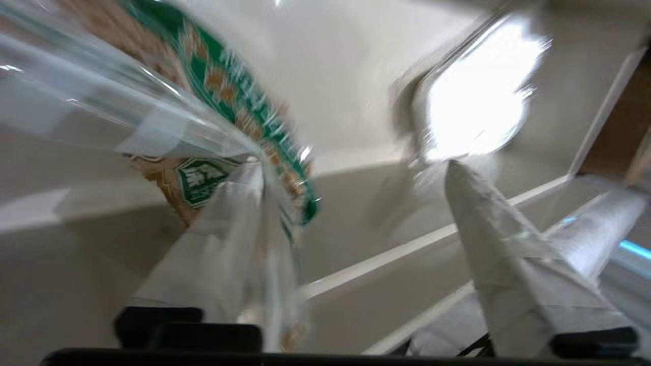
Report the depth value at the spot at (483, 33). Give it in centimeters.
About 50.4 cm from the camera.
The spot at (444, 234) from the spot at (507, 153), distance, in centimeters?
Close to 42.6 cm.
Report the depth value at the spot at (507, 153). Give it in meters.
I'd estimate 0.650 m.
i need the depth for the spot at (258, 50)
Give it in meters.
0.320 m, roughly.
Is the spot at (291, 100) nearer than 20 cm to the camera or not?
no
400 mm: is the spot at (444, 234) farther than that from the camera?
no
